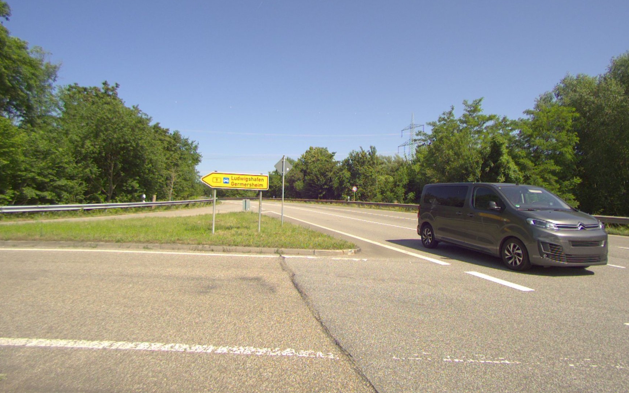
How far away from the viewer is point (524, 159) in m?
29.6

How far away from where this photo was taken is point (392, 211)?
2875cm

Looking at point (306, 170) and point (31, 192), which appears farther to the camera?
point (306, 170)

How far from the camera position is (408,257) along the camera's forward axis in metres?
8.57

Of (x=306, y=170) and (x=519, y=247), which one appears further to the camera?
(x=306, y=170)

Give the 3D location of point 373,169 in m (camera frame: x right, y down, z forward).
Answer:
(8.17, -3.55, 48.99)

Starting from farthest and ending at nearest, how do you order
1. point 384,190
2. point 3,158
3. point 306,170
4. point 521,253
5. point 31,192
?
point 306,170, point 384,190, point 31,192, point 3,158, point 521,253

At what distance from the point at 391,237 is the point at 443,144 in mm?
26111

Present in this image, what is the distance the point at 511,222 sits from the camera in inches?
307

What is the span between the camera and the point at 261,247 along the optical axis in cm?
915

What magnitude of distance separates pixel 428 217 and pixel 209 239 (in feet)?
20.5

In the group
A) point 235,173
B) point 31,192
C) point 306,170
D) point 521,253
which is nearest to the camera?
point 521,253

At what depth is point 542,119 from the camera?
30541mm

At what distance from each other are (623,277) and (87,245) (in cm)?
1175

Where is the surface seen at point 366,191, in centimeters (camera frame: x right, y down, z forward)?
(704, -71, 4838)

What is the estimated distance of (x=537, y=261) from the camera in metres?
8.23

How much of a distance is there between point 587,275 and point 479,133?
3385 centimetres

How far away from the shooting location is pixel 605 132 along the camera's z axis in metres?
29.0

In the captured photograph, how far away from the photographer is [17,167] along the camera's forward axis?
26.7m

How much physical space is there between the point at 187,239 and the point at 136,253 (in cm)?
155

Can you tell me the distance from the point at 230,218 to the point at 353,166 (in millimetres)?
40670

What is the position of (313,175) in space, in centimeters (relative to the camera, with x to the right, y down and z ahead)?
(-25, -394, 6823)

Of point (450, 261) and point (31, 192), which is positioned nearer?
point (450, 261)
